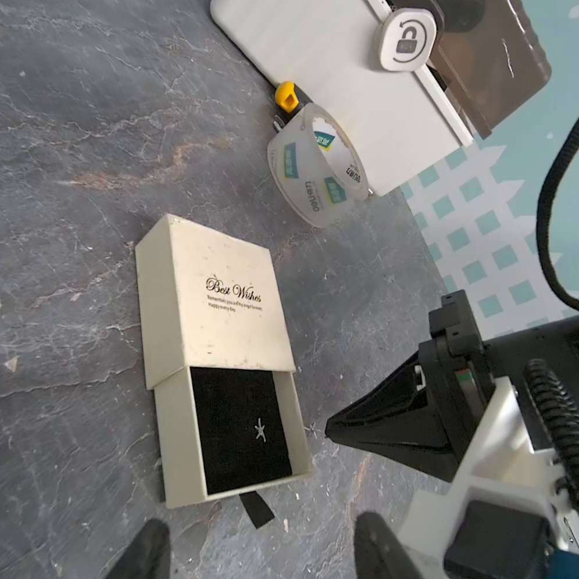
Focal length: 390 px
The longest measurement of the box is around 133 millimeters.
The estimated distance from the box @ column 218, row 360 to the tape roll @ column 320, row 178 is 231 millimeters.
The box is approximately 83 millimeters in width.
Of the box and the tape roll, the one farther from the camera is the tape roll.
